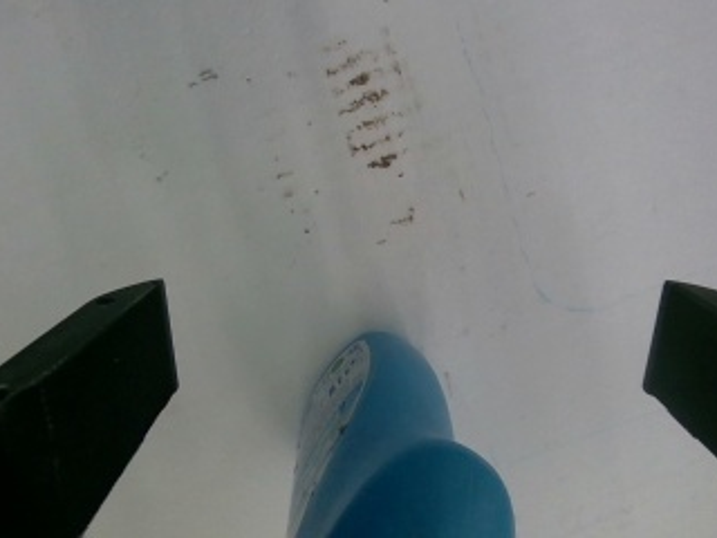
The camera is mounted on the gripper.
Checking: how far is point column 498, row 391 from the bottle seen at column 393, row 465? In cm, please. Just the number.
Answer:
16.5
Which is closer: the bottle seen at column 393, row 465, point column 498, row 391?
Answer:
bottle seen at column 393, row 465
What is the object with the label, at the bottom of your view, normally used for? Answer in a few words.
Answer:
Probably holding and dispensing a liquid
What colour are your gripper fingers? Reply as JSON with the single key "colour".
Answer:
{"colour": "black"}
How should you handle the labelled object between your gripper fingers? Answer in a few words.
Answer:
Grip gently, avoid squeezing it hard
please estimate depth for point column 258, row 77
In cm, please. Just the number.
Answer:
25.9
